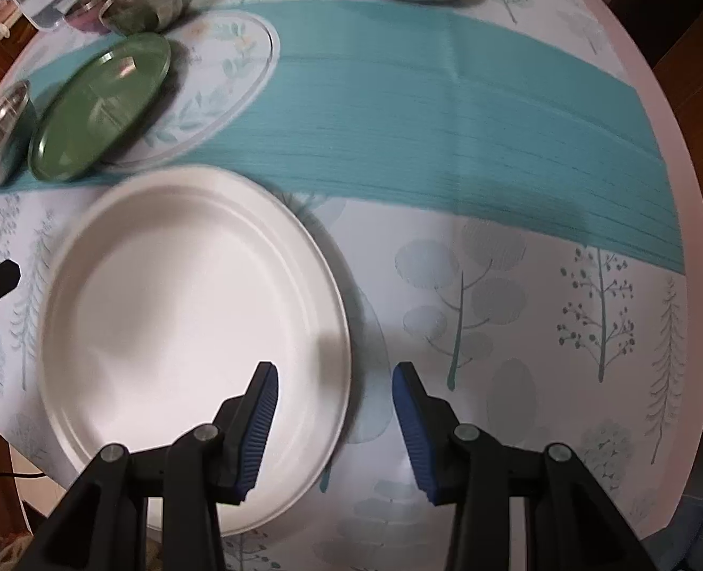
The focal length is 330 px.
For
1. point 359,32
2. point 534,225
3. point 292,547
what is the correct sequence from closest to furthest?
point 292,547 → point 534,225 → point 359,32

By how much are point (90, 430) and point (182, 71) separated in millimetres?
296

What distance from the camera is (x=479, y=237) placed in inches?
7.17

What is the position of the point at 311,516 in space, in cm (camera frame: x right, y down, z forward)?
(-2.1, 13.4, 15.3)

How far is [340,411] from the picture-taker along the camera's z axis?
0.15m

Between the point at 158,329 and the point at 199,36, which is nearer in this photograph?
the point at 158,329

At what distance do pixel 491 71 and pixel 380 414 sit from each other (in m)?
0.27

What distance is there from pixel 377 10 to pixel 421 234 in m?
0.23

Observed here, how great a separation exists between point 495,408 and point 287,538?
14.6 cm

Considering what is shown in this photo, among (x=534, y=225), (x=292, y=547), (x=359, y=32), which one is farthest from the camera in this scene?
(x=359, y=32)

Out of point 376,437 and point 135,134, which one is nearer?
point 376,437

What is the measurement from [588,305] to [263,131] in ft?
0.81

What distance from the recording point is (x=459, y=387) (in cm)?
16.7

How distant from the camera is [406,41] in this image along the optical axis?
0.694ft

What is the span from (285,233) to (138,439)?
162 mm

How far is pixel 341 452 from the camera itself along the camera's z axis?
16.1cm

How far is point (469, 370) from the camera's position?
169mm

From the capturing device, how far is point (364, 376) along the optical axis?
169 mm

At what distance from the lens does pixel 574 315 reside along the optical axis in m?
0.17

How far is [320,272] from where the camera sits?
0.16 meters

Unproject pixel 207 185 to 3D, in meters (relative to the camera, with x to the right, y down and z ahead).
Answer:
(-0.081, -0.057, 0.166)

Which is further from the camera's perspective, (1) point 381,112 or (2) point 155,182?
(1) point 381,112

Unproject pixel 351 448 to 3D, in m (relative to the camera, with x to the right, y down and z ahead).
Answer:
(0.001, 0.089, 0.161)
